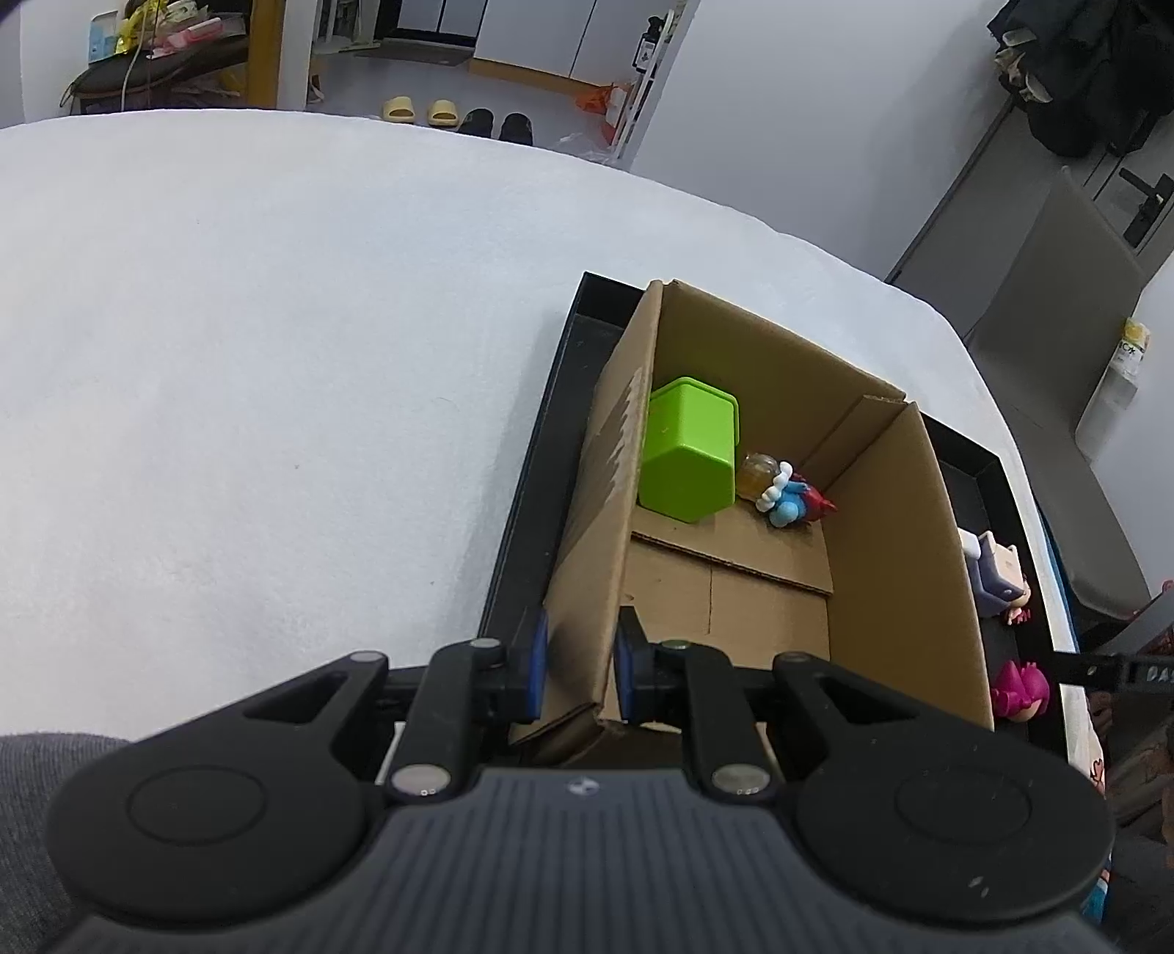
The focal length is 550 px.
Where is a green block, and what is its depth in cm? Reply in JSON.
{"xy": [688, 450], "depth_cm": 23.8}
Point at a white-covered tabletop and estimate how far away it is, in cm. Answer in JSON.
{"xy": [255, 366], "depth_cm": 26.7}
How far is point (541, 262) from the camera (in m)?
0.40
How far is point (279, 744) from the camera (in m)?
0.06
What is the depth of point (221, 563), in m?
0.20
